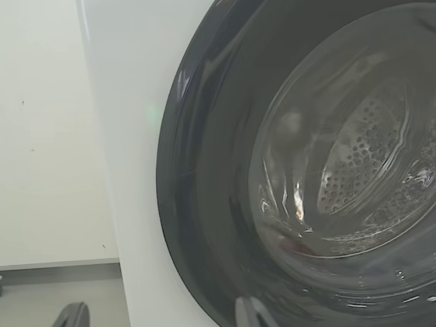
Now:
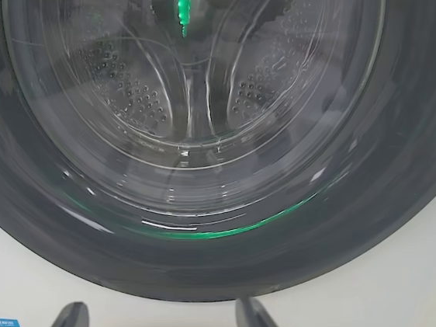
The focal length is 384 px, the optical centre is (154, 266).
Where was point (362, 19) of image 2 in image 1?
out of view
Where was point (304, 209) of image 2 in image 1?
out of view
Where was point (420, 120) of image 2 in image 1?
out of view
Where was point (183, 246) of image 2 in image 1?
[376, 326]
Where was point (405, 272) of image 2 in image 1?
out of view
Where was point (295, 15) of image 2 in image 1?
out of view
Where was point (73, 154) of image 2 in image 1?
[275, 258]
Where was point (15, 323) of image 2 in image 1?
out of view
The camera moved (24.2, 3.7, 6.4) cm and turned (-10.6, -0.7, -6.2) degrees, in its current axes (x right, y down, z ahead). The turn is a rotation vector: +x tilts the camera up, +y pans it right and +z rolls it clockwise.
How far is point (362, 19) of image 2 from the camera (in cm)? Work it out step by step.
Same point in image 1: out of view, so can't triangulate
Depth ≈ 29.6 cm
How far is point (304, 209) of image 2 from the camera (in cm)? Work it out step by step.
Same point in image 1: out of view, so can't triangulate
Depth ≈ 37.2 cm
